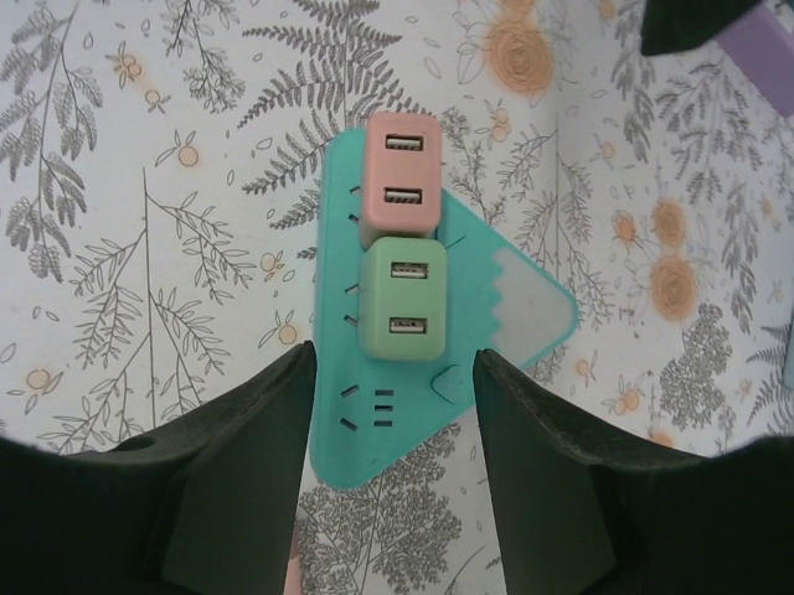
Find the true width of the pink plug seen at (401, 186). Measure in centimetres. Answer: My estimate is 2.5 cm.
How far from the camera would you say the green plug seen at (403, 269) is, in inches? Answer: About 6.3 in.
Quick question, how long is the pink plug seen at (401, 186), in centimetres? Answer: close to 4.1 cm
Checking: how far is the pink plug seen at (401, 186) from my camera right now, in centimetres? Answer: Looks like 15.9 cm.
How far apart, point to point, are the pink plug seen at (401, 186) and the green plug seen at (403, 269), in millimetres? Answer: I'd say 27 mm.
